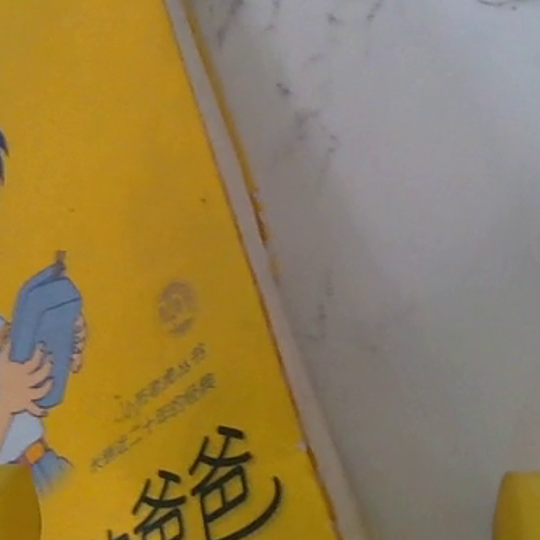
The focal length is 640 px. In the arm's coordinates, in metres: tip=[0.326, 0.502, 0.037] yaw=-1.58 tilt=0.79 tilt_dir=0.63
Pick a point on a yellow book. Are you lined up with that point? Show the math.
Yellow book: at (49, 286)
Where the gripper would land if lowered vertically: (284, 495)
Gap right in the image ~ -0.057 m
Gap up in the image ~ 0.035 m
Image right, in the arm's axes = (cos(yaw), sin(yaw)) = (cos(-1.58), sin(-1.58)) = (-0.009, -1.000)
Image up, in the arm's axes = (-sin(yaw), cos(yaw)) = (1.000, -0.009)
Move = gap right * image right + gap up * image up = -0.057 * (-0.009, -1.000) + 0.035 * (1.000, -0.009) = (0.036, 0.057) m
Goal = tip + move = (0.326, 0.502) + (0.036, 0.057) = (0.362, 0.559) m
Distance to move = sqrt(0.036**2 + 0.057**2) = 0.067 m
Lined up (within 0.02 m)? 0.067 >= 0.02, so no
